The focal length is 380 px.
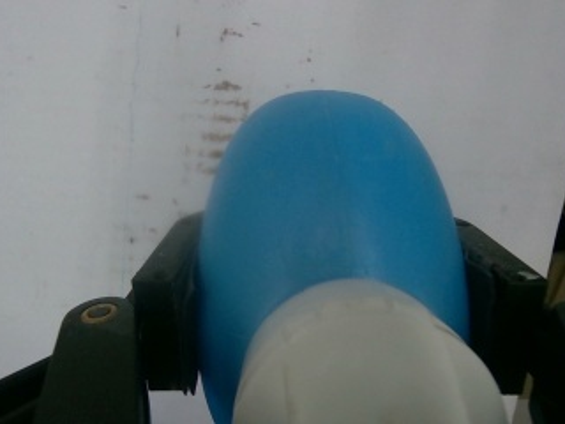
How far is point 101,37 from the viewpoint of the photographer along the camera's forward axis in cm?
25.3

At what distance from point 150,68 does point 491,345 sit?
25.2 cm

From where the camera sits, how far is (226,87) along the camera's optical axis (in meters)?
0.255

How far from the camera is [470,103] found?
9.98 inches

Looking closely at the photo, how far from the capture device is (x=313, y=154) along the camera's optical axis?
0.087 m

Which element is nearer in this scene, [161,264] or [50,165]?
[161,264]

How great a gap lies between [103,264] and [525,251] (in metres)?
0.298

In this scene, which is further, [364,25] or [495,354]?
[364,25]

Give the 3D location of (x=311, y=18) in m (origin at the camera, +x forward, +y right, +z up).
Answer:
(0.248, 0.019, 0.126)

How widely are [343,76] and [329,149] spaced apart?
7.26 inches

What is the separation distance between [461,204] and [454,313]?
0.666 ft

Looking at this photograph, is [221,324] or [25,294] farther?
[25,294]

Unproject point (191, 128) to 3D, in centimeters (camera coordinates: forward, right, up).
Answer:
(25.9, -6.1, 5.7)

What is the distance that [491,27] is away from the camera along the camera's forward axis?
247mm

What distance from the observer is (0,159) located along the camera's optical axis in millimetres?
264

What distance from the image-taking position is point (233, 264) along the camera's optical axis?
8.0 centimetres

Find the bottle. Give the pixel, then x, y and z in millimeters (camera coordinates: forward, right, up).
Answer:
[332,219], at (78, 10, -2)

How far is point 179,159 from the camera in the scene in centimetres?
26.2

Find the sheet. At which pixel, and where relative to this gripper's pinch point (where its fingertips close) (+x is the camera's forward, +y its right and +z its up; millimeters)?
(41,133), offset (148, -175, 62)
